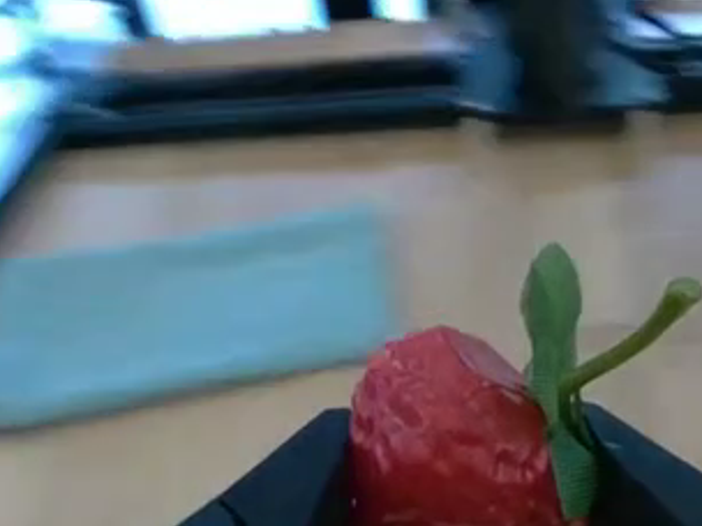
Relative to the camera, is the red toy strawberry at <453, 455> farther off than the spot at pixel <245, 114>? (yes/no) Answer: no
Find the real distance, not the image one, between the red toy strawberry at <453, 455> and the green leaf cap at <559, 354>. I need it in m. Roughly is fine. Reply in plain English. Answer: From the red toy strawberry at <453, 455> to the green leaf cap at <559, 354> it is 0.02 m.
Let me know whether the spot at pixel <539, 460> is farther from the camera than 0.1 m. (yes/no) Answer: no
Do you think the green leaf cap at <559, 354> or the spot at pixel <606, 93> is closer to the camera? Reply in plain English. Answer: When the green leaf cap at <559, 354> and the spot at pixel <606, 93> are compared by distance to the camera, the closer is the green leaf cap at <559, 354>.
